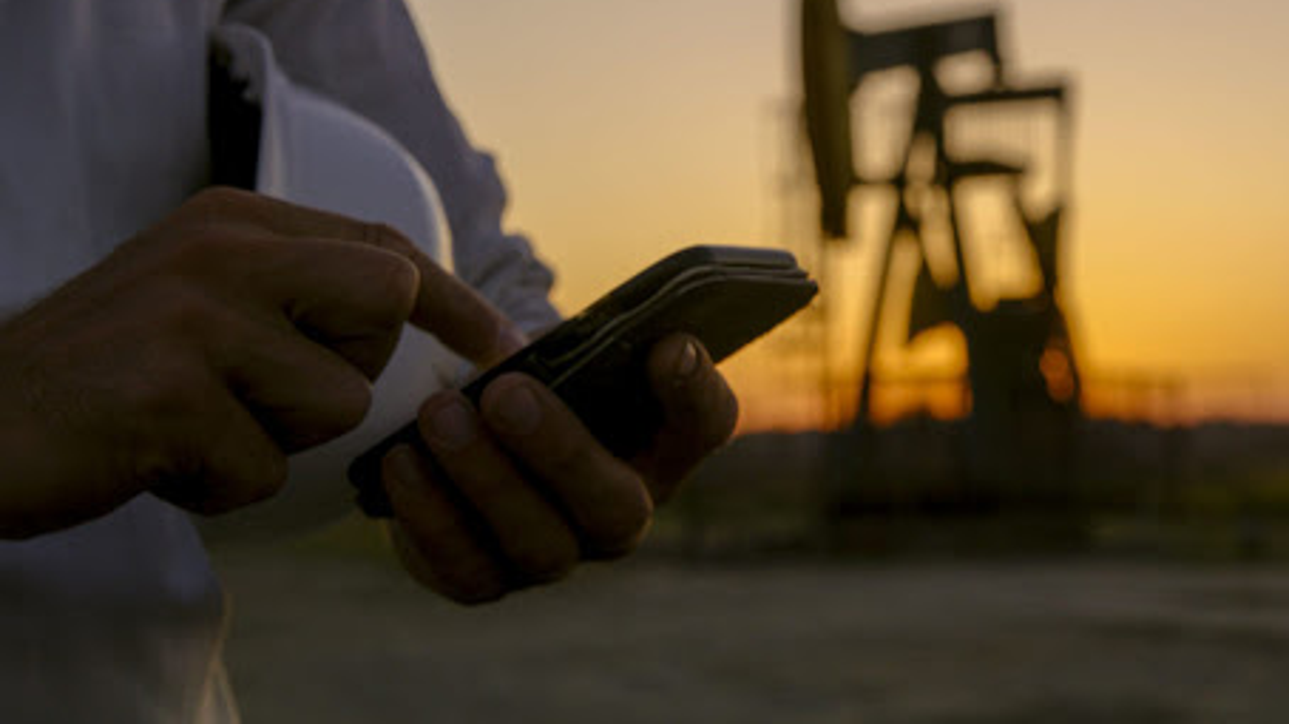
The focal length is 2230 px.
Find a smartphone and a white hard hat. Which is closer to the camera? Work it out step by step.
Smartphone: pixel (623, 342), depth ≈ 76.6 cm
White hard hat: pixel (359, 191), depth ≈ 90.9 cm
Comparison: 76.6 < 90.9
Closer to the camera: smartphone
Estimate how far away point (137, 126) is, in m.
0.872
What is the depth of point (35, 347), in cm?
63.4
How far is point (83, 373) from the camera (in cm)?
63.2
